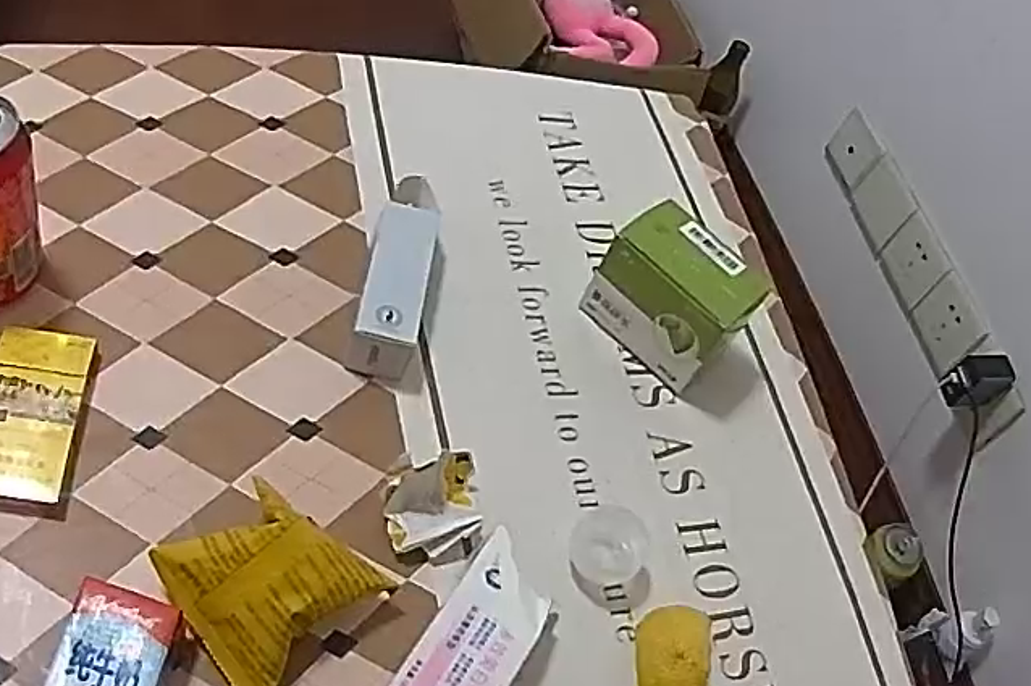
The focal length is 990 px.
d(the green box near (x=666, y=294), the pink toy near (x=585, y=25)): 0.842 metres
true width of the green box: 0.086 metres
